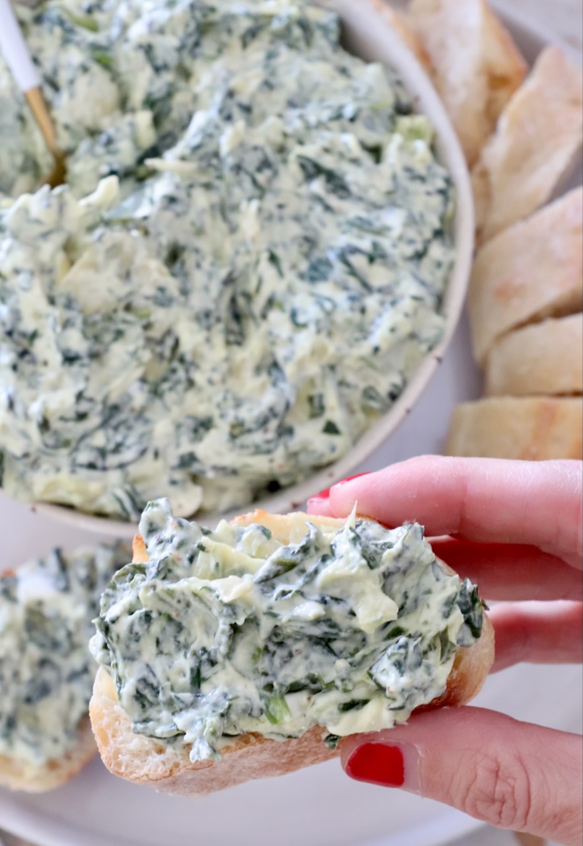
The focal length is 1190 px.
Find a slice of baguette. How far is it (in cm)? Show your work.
Pixel: (248, 745)
Opposite edges: (106, 762), (492, 630)
Apparent size = √((492 - 106)² + (762 - 630)²) = 408 px
Physical size ≈ 8.2 cm
Depth = focal length × physical size / apparent size = 1190 × 8.2 / 408 = 23.9 cm
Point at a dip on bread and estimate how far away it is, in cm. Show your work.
Pixel: (280, 628)
Opposite edges: (90, 646), (482, 615)
Apparent size = √((482 - 90)² + (646 - 615)²) = 393 px
Physical size ≈ 7.2 cm
Depth = focal length × physical size / apparent size = 1190 × 7.2 / 393 = 21.8 cm
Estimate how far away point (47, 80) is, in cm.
32.7
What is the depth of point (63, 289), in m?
0.299
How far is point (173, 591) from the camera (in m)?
0.218
